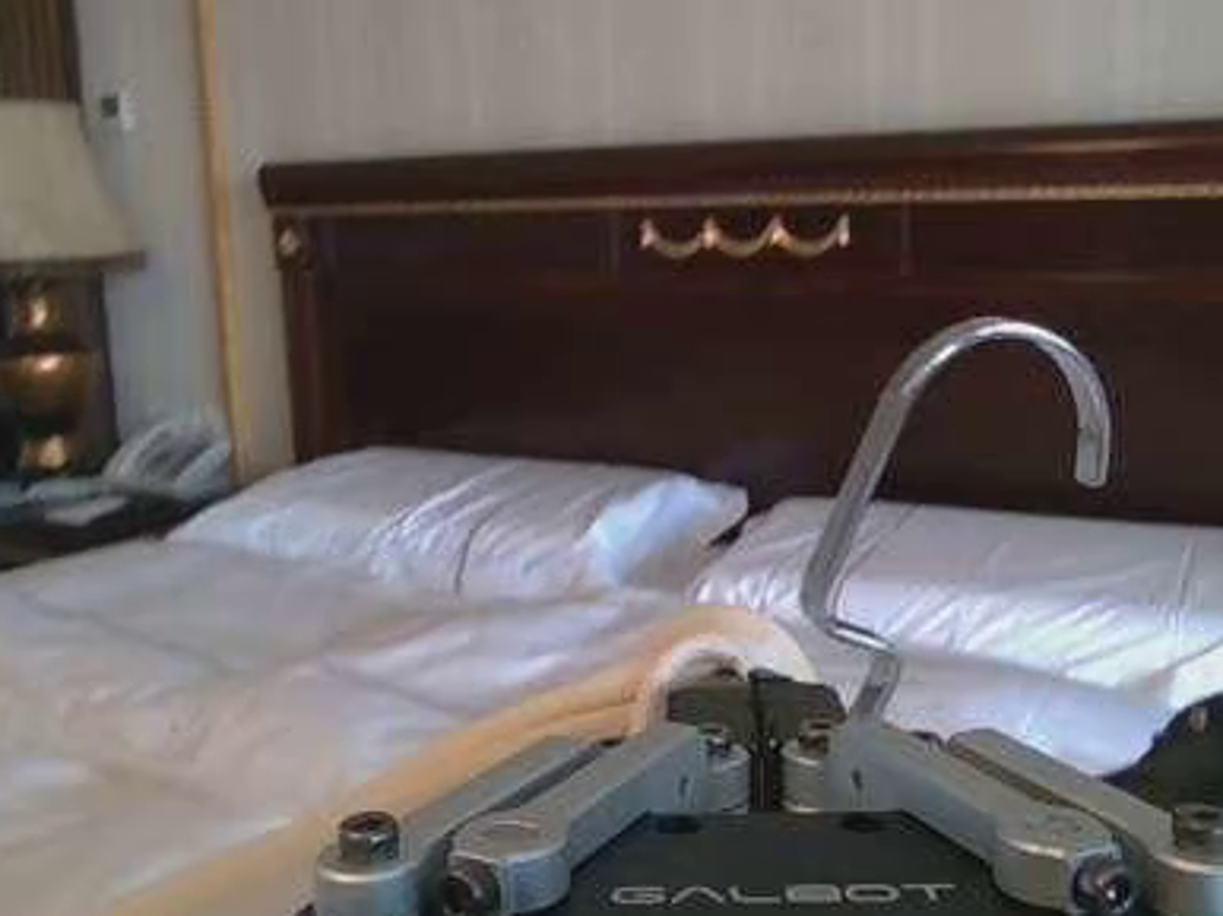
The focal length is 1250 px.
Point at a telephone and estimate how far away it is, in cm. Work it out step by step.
Position in the image: (175, 458)
Endpoints: (115, 456), (229, 456)
Apparent size = 229 − 115 = 114 px
True size ≈ 21.0 cm
Depth = focal length × true size / apparent size = 1250 × 21.0 / 114 = 230.3 cm
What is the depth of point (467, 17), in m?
2.12
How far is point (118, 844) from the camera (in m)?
1.00
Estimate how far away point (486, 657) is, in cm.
123.5
